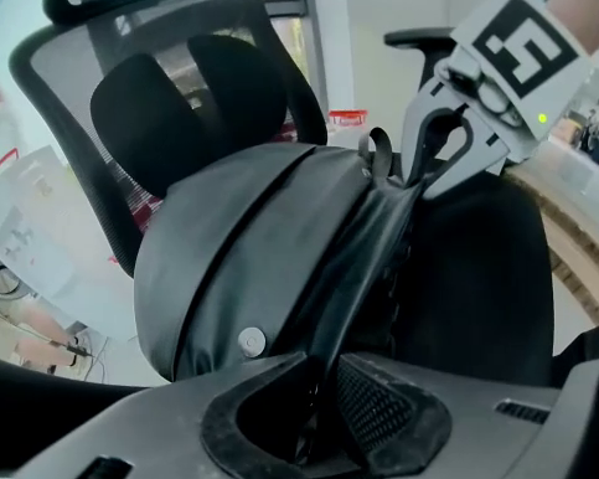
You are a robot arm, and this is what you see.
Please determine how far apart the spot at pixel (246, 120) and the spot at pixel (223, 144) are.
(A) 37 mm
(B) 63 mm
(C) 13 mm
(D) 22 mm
(B)
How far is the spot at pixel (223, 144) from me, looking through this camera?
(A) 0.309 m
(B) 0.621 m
(A)
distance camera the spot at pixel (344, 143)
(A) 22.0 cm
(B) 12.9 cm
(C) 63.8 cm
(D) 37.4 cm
(C)
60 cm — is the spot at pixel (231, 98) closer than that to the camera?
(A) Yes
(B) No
(A)
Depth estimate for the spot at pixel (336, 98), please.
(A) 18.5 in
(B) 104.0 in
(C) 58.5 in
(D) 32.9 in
(D)
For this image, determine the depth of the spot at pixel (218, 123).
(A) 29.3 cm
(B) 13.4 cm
(A)
